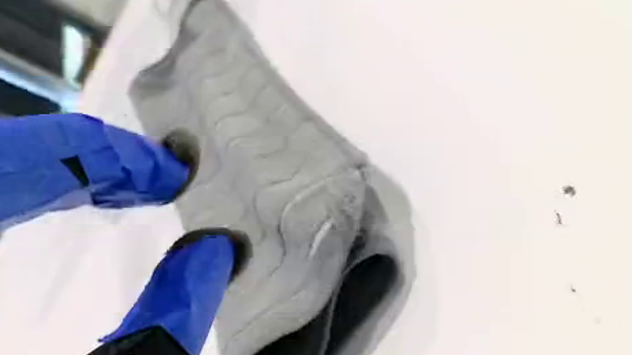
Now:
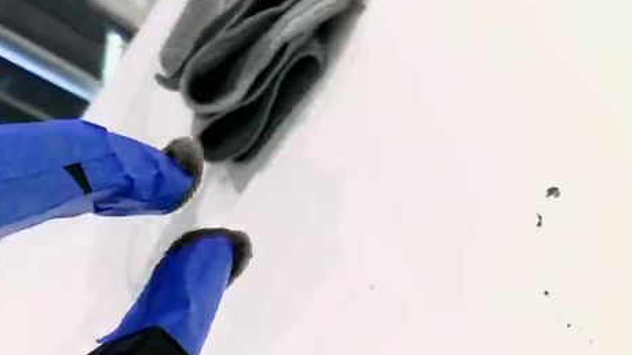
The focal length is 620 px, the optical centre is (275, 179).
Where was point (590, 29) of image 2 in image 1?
[588, 27]
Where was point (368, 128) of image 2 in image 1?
[370, 130]
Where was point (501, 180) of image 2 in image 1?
[515, 180]
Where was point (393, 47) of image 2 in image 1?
[386, 46]
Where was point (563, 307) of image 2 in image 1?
[591, 303]
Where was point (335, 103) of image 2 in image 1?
[332, 105]
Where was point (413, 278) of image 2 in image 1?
[436, 280]
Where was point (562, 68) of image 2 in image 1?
[564, 66]
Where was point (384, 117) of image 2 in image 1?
[386, 118]
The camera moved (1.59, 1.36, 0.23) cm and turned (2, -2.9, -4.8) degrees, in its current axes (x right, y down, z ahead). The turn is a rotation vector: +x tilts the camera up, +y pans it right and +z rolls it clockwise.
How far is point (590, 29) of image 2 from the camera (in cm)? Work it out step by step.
In image 1: (588, 27)
Lens distortion: small
Without the rotation = (588, 27) rotated by (-2, 2.9, 4.8) degrees = (637, 74)
Parallax in x = 637 − 590 = 47 px
Pixels from centre = 637 − 275 = 362 px
Depth = (focal length × move right − pixels from centre × move ahead) ÷ parallax = (620 × 1.59 − 362 × 0.23) ÷ 47 = (985.8 − 83.26) ÷ 47 = 902.54 ÷ 47 = 19.2 cm
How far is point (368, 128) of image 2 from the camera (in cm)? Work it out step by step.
In image 1: (370, 130)
Lens distortion: small
Without the rotation = (370, 130) rotated by (-2, 2.9, 4.8) degrees = (405, 161)
Parallax in x = 405 − 368 = 37 px
Pixels from centre = 405 − 275 = 130 px
Depth = (focal length × move right − pixels from centre × move ahead) ÷ parallax = (620 × 1.59 − 130 × 0.23) ÷ 37 = (985.8 − 29.9) ÷ 37 = 955.9 ÷ 37 = 25.8 cm
